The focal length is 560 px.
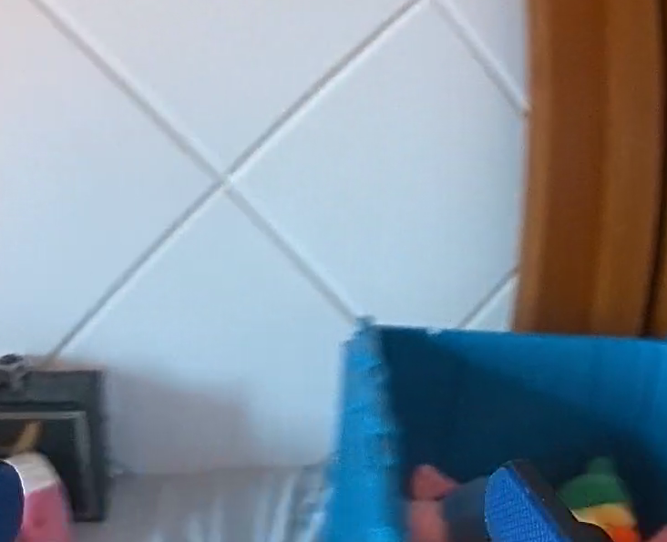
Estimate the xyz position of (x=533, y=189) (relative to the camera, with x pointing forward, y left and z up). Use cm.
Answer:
(74.9, -28.2, 11.4)

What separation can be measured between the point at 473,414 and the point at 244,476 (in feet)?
1.19

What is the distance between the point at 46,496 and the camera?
521 millimetres

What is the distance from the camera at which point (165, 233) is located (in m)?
0.70

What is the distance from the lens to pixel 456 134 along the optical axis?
0.79m

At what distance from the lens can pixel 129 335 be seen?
2.351 feet

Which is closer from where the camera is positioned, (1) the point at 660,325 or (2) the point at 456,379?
(2) the point at 456,379

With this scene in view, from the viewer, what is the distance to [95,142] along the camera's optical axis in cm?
65.6

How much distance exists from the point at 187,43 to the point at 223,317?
0.37 m

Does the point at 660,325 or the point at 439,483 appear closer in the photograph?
the point at 439,483

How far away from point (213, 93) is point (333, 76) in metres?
0.16

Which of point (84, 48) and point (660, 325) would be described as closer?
point (84, 48)

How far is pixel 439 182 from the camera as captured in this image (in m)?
0.80

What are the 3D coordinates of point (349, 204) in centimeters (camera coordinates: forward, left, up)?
(76.9, -2.3, 9.1)

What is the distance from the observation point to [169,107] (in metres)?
0.68

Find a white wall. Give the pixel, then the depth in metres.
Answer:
(103, 60), 0.638 metres

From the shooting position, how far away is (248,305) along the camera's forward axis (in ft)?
2.48

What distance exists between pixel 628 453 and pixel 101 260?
706mm
